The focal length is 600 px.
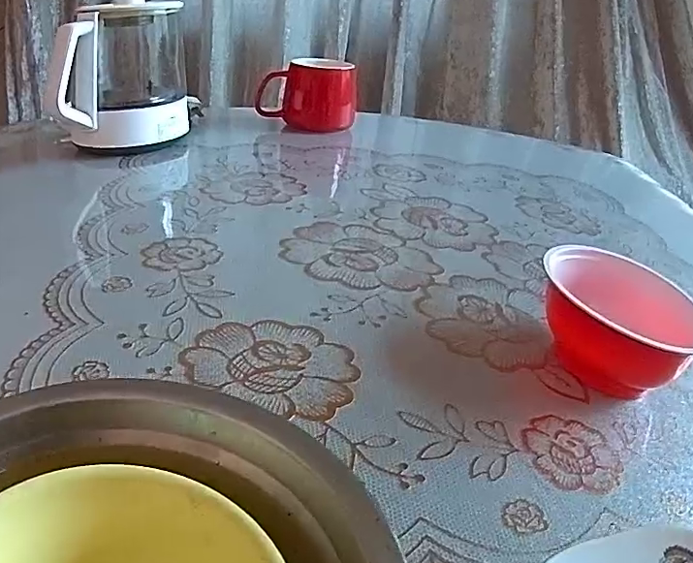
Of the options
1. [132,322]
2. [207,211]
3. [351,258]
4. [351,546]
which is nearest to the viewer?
[351,546]

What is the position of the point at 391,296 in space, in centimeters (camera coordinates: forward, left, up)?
(38.7, -2.9, -0.9)

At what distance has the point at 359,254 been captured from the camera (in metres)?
0.435

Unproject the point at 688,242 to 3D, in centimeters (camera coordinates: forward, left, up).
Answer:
(62.6, -40.1, 7.1)

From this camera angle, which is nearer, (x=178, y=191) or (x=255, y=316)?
(x=255, y=316)

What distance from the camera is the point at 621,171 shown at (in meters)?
0.862

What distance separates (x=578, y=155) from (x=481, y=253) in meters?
0.512

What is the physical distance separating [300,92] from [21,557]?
2.101ft

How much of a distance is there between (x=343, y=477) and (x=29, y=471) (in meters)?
0.107

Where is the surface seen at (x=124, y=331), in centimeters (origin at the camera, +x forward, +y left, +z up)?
(31.7, 12.3, -2.5)

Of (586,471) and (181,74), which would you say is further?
(181,74)

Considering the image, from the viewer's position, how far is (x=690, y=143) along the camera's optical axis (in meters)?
1.826

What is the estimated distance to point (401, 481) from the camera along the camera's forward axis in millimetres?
245

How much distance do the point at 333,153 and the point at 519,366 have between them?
387 millimetres

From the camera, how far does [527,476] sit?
257 mm

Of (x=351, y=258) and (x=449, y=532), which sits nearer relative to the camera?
(x=449, y=532)

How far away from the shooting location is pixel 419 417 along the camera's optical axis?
0.283 m

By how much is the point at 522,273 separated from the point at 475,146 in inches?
14.85

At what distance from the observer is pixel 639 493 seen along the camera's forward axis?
0.841 ft

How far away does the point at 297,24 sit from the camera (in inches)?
67.65

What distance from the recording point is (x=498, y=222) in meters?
0.540

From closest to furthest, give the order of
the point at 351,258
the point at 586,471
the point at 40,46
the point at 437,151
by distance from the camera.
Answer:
the point at 586,471 → the point at 351,258 → the point at 437,151 → the point at 40,46

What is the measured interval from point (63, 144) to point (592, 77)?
159.4 centimetres
